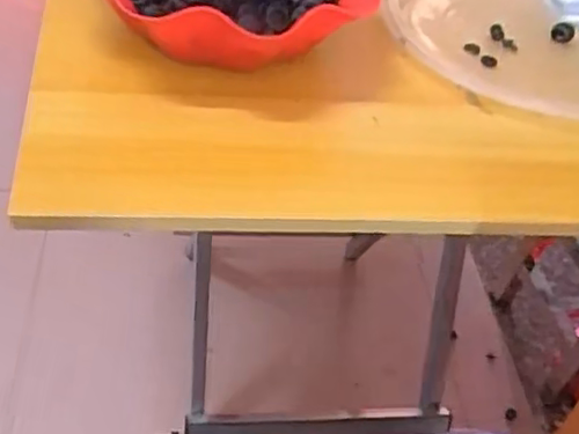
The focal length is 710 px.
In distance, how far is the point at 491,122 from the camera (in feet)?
1.723

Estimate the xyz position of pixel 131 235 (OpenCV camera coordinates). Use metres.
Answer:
(-0.257, 0.030, 1.128)

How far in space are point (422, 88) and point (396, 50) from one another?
3.9 centimetres

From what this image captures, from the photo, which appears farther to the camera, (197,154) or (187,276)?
(187,276)

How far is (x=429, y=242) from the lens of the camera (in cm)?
110.7

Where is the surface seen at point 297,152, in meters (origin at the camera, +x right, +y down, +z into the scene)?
(0.004, -0.043, 0.466)

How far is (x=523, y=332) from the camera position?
115.8cm

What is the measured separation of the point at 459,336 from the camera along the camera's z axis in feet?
3.546

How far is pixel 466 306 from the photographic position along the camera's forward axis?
1070mm

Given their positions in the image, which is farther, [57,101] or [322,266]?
[322,266]

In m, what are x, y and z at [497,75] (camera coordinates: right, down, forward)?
(0.164, -0.113, 0.581)

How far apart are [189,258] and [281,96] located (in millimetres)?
643

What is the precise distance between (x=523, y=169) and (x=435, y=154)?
0.189 feet

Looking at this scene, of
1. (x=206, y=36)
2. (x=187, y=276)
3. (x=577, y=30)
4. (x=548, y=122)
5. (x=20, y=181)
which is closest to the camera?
(x=20, y=181)

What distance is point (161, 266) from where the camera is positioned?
3.791ft

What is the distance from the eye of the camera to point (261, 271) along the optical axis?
3.740 feet

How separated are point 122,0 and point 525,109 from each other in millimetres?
306

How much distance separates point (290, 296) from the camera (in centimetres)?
116.2

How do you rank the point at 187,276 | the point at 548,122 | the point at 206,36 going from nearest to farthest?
the point at 206,36 < the point at 548,122 < the point at 187,276

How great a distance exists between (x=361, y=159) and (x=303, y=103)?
0.067 metres

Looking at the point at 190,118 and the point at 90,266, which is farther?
the point at 90,266

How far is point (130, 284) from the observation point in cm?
120.2

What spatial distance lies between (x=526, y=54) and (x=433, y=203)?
24.0 centimetres
